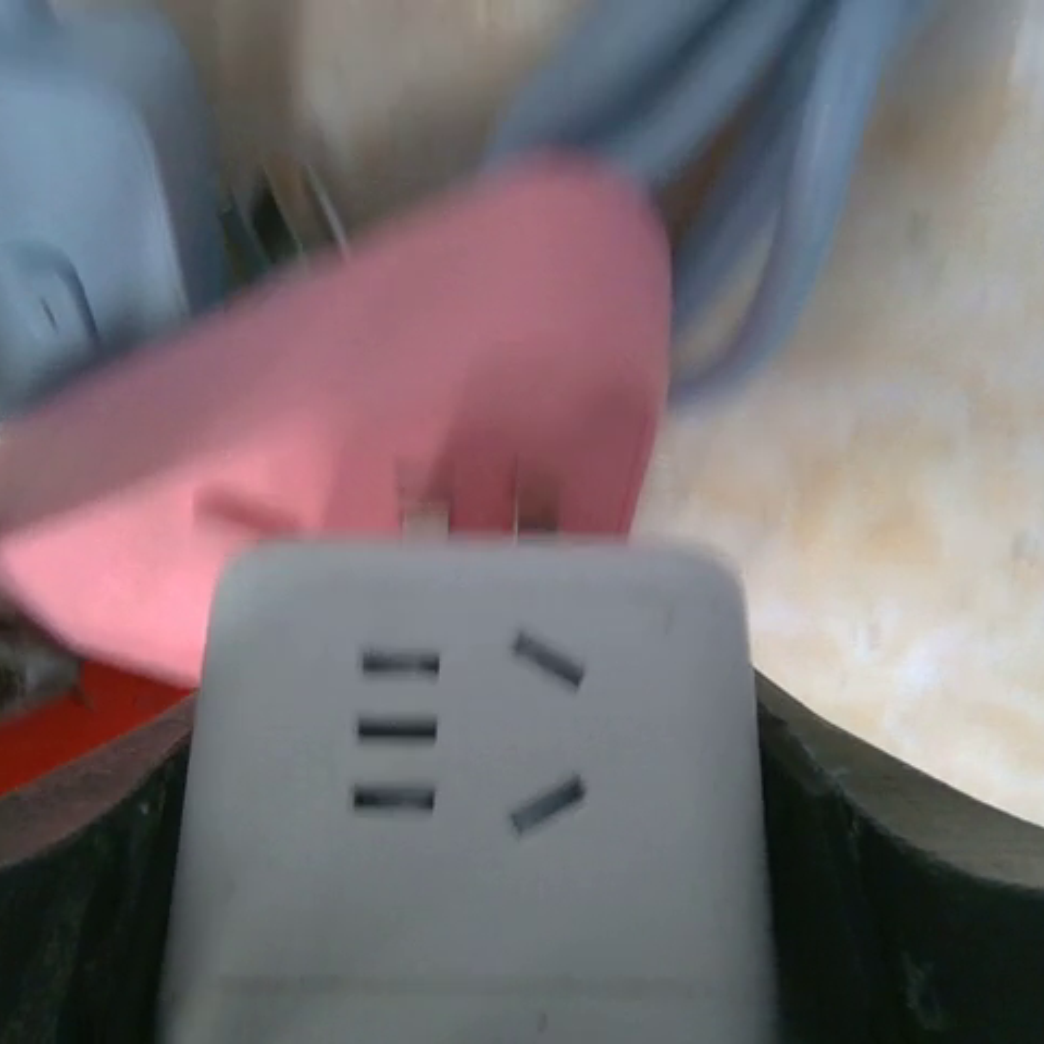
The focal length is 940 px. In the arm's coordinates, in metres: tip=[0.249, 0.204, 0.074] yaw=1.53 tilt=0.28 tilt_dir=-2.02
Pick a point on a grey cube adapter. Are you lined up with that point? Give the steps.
Grey cube adapter: pixel (29, 120)
Spot straight below the gripper: (577, 422)
Offset right in the picture ≈ -0.072 m
Offset up in the picture ≈ 0.068 m
Picture right, in the arm's axes = (cos(yaw), sin(yaw)) = (cos(1.53), sin(1.53)) = (0.041, 0.999)
Picture up, in the arm's axes = (-sin(yaw), cos(yaw)) = (-0.999, 0.041)
Move = offset right × picture right + offset up × picture up = -0.072 × (0.041, 0.999) + 0.068 × (-0.999, 0.041) = (-0.071, -0.069) m
Goal = tip + move = (0.249, 0.204) + (-0.071, -0.069) = (0.178, 0.135) m
Length of the move = √((-0.071)² + (-0.069)²) = 0.099 m
Lined up (within 0.02 m)? 0.099 ≥ 0.02, so no
